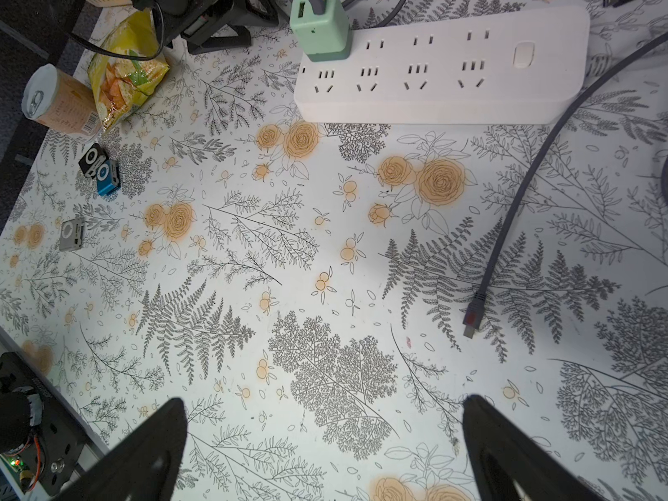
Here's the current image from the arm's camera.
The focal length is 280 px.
how far away is the point at x=409, y=284 from the camera in this shot
Options: 24.1 centimetres | 45.5 centimetres
24.1 centimetres
How far away does the point at x=360, y=330 sit from the point where this was shot?
Options: 24.5 centimetres | 48.2 centimetres
24.5 centimetres
Tell me the distance from the viewpoint to the point at x=205, y=84.
Options: 35.6 centimetres | 19.4 centimetres
35.6 centimetres
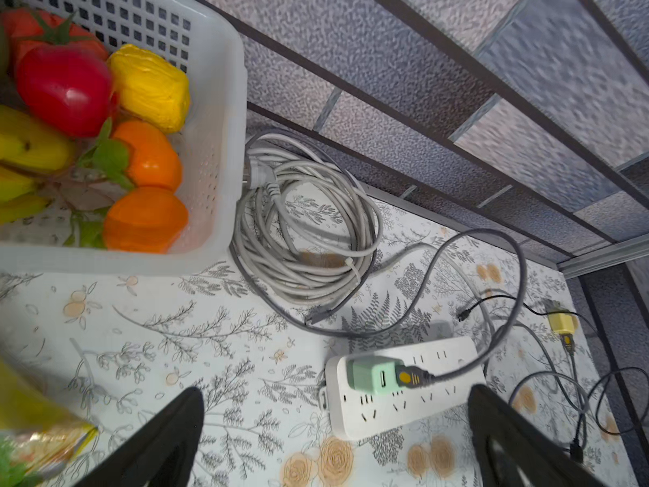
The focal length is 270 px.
how far away is the point at x=566, y=306 from the camera in this shot
Options: 39.6 centimetres | 61.3 centimetres
61.3 centimetres
How far away does the point at x=58, y=370 sit from the point where this was shot?
Options: 42.4 centimetres | 21.0 centimetres
21.0 centimetres
Tell me the distance from the viewpoint to the point at x=584, y=212.
Options: 16.7 centimetres | 29.9 centimetres | 53.5 centimetres
53.5 centimetres
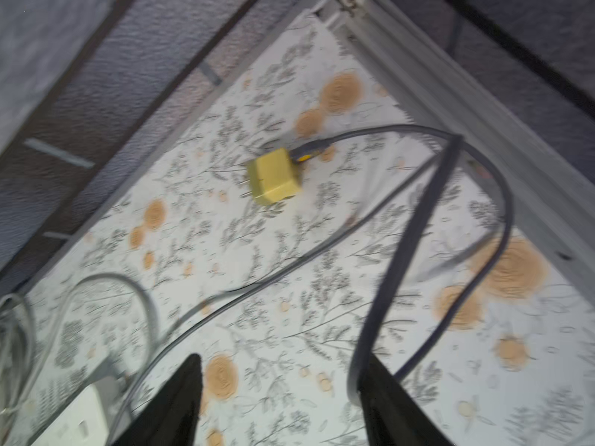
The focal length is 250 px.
how far away is the point at x=331, y=336 from the camera in this shot
Options: 31.1 centimetres | 22.0 centimetres
22.0 centimetres
How far away does the point at x=121, y=182 sit from the point where this was shot?
Options: 37.6 centimetres | 186.8 centimetres | 64.2 centimetres | 109.5 centimetres
37.6 centimetres
Tell me the distance from the viewpoint to the point at x=385, y=413.
Options: 7.5 centimetres | 64.3 centimetres | 15.3 centimetres | 31.4 centimetres
7.5 centimetres
